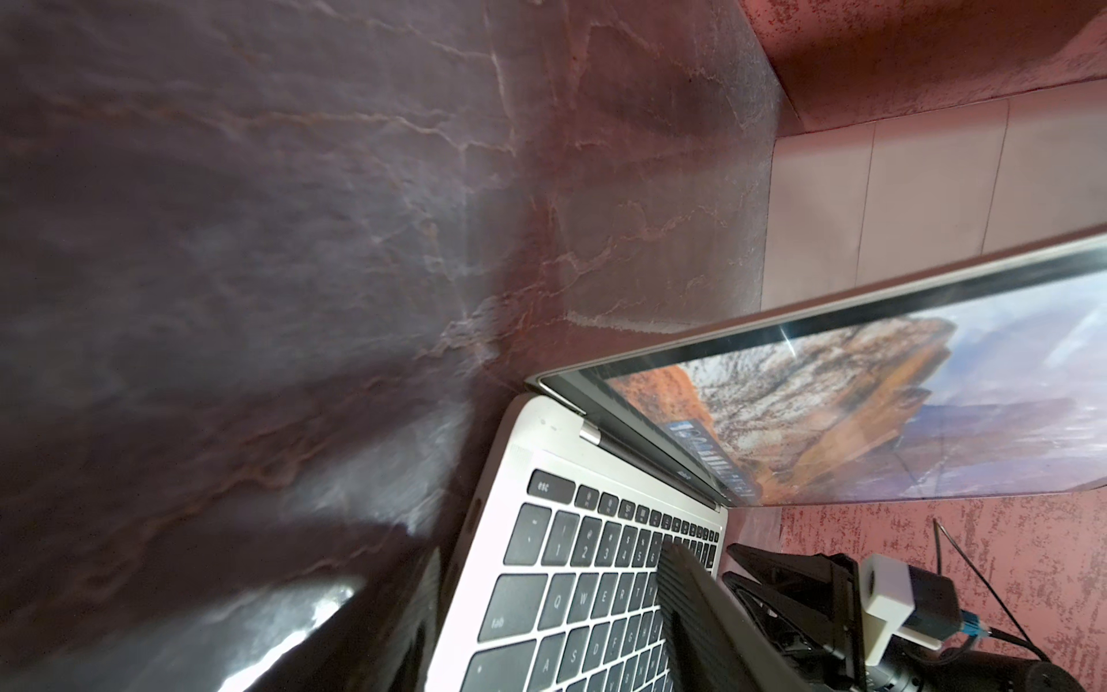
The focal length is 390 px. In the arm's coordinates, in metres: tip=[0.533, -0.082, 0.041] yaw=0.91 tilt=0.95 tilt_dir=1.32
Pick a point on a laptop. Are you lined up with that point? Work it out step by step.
Laptop: at (924, 385)
Spot straight below the gripper: (498, 535)
Error right in the image: about 0.070 m
Error up in the image: about 0.039 m
Image right, in the arm's axes = (cos(yaw), sin(yaw)) = (cos(0.91), sin(0.91)) = (0.614, 0.790)
Image up, in the arm's axes = (-sin(yaw), cos(yaw)) = (-0.790, 0.614)
Move = error right * image right + error up * image up = 0.070 * (0.614, 0.790) + 0.039 * (-0.790, 0.614) = (0.012, 0.079) m
New position = tip + move = (0.533, -0.082) + (0.012, 0.079) = (0.545, -0.003) m
Distance to move = sqrt(0.012^2 + 0.079^2) = 0.080 m
Lined up (within 0.02 m)? 0.080 >= 0.02, so no
